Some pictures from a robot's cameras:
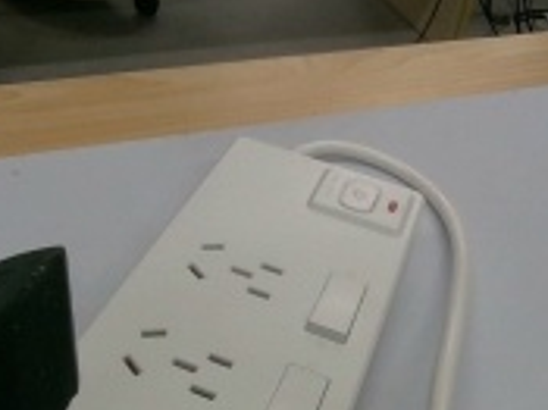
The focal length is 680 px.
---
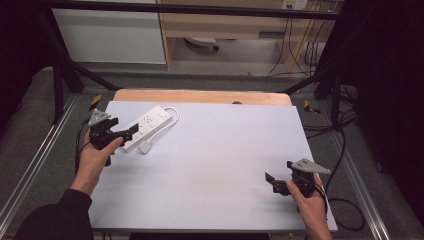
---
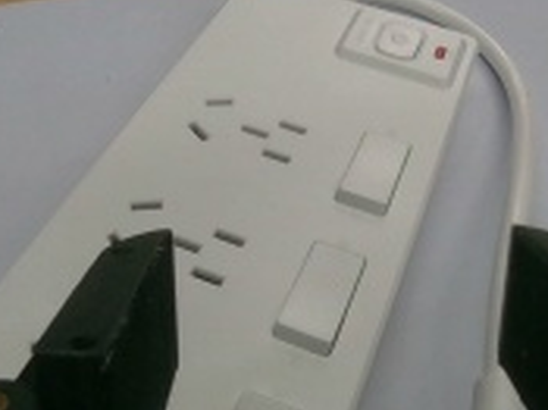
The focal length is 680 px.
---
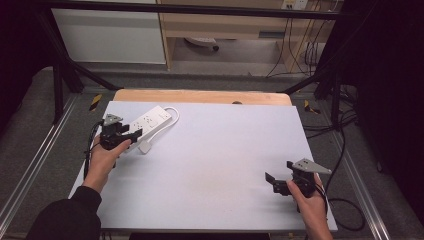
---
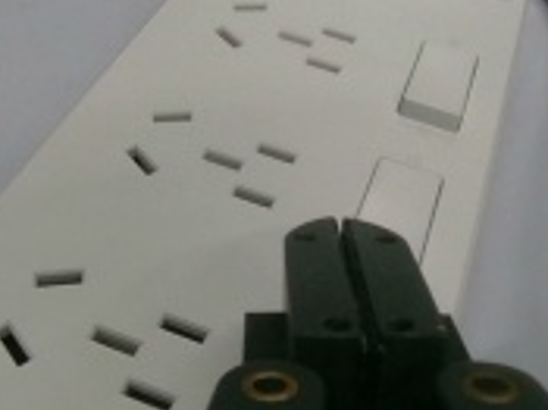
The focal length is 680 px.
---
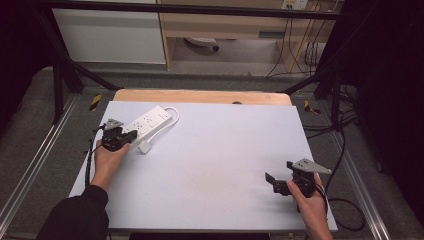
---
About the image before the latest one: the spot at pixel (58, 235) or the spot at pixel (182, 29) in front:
the spot at pixel (58, 235)
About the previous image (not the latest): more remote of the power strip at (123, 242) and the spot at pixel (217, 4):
the spot at pixel (217, 4)
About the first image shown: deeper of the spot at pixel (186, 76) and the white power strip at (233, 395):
the spot at pixel (186, 76)
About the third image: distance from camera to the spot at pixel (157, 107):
199 millimetres
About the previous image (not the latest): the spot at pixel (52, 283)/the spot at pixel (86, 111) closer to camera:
the spot at pixel (52, 283)
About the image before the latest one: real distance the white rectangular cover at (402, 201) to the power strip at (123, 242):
54 millimetres
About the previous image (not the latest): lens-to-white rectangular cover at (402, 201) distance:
133 millimetres
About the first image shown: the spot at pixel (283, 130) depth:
351 millimetres
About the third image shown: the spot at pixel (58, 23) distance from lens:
260 millimetres
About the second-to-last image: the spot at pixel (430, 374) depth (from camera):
74 millimetres
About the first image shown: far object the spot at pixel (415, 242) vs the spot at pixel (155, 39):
the spot at pixel (155, 39)
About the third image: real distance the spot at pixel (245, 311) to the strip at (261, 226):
26 millimetres
